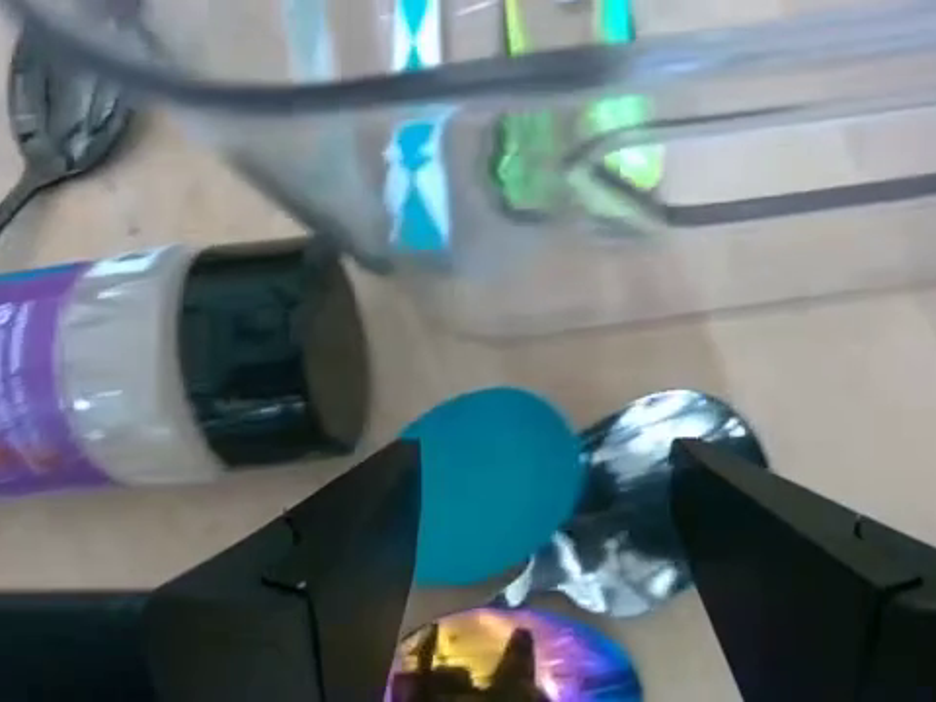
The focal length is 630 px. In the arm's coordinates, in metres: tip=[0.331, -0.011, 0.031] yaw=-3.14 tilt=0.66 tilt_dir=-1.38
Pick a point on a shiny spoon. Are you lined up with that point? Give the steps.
Shiny spoon: pixel (640, 453)
Where the gripper would land, going straight down: (546, 467)
Gap right in the picture ≈ 0.018 m
Gap up in the picture ≈ 0.003 m
Picture right, in the arm's axes = (cos(yaw), sin(yaw)) = (cos(-3.14), sin(-3.14)) = (-1.000, -0.002)
Picture up, in the arm's axes = (-sin(yaw), cos(yaw)) = (0.002, -1.000)
Move = gap right × picture right + gap up × picture up = 0.018 × (-1.000, -0.002) + 0.003 × (0.002, -1.000) = (-0.018, -0.003) m
New position = tip + move = (0.331, -0.011) + (-0.018, -0.003) = (0.313, -0.014) m
Length of the move = √((-0.018)² + (-0.003)²) = 0.018 m
Lined up (within 0.02 m)? 0.018 < 0.02, so yes
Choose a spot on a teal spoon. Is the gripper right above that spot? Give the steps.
Teal spoon: pixel (484, 509)
Where the gripper would land, going straight down: (546, 467)
Gap right in the picture ≈ -0.012 m
Gap up in the picture ≈ -0.008 m
Picture right, in the arm's axes = (cos(yaw), sin(yaw)) = (cos(-3.14), sin(-3.14)) = (-1.000, -0.002)
Picture up, in the arm's axes = (-sin(yaw), cos(yaw)) = (0.002, -1.000)
Move = gap right × picture right + gap up × picture up = -0.012 × (-1.000, -0.002) + (-0.008) × (0.002, -1.000) = (0.012, 0.008) m
New position = tip + move = (0.331, -0.011) + (0.012, 0.008) = (0.343, -0.003) m
Length of the move = √(0.012² + 0.008²) = 0.014 m
Lined up (within 0.02 m)? 0.014 < 0.02, so yes
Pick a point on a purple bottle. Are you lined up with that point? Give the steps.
Purple bottle: pixel (88, 390)
Where the gripper would land, going straight down: (546, 467)
Gap right in the picture ≈ -0.076 m
Gap up in the picture ≈ 0.011 m
Picture right, in the arm's axes = (cos(yaw), sin(yaw)) = (cos(-3.14), sin(-3.14)) = (-1.000, -0.002)
Picture up, in the arm's axes = (-sin(yaw), cos(yaw)) = (0.002, -1.000)
Move = gap right × picture right + gap up × picture up = -0.076 × (-1.000, -0.002) + 0.011 × (0.002, -1.000) = (0.076, -0.011) m
New position = tip + move = (0.331, -0.011) + (0.076, -0.011) = (0.407, -0.022) m
Length of the move = √(0.076² + (-0.011)²) = 0.077 m
Lined up (within 0.02 m)? 0.077 ≥ 0.02, so no
